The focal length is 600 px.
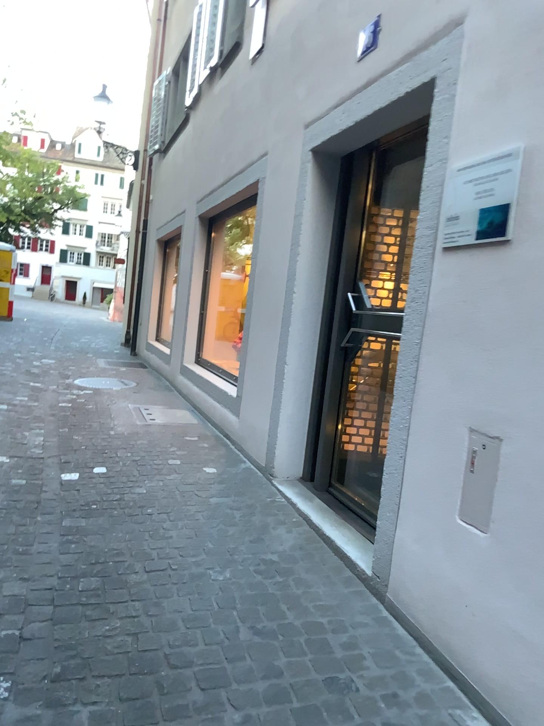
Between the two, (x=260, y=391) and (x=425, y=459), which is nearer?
(x=425, y=459)

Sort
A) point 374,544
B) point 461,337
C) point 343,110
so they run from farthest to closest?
point 343,110 > point 374,544 > point 461,337

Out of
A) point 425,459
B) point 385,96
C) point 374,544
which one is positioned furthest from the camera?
point 385,96

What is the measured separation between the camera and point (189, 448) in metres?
4.38

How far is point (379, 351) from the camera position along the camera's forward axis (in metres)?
3.80

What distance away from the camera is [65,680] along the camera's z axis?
1795 millimetres

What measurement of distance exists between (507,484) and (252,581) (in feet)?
3.82

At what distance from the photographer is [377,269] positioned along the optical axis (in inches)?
156

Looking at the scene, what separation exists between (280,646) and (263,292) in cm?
270

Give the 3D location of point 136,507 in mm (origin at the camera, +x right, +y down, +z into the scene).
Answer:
(-708, 800, 3160)

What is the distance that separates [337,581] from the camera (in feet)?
8.41

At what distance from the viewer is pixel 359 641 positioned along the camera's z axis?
213cm

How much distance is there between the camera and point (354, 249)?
3590mm

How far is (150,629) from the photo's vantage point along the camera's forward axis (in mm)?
2080

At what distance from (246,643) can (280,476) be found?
5.73 feet

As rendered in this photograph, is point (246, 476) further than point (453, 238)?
Yes

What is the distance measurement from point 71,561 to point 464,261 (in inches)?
77.7

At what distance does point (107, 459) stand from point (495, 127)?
3018 millimetres

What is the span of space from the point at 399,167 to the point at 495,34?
6.72ft

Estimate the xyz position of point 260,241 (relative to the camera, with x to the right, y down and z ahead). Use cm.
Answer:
(-8, -85, 448)

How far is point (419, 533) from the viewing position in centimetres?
225

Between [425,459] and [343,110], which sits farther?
[343,110]

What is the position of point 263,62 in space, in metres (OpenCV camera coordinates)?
(-0.06, -2.35, 4.84)
